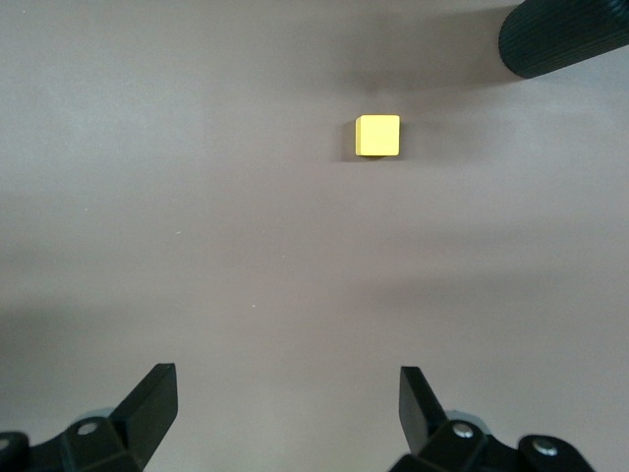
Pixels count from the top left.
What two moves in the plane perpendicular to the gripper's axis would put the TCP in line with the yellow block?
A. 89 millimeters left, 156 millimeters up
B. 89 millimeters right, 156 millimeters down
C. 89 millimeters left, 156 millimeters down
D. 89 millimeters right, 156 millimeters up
D. 89 millimeters right, 156 millimeters up
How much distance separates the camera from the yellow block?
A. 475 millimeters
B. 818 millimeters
A. 475 millimeters
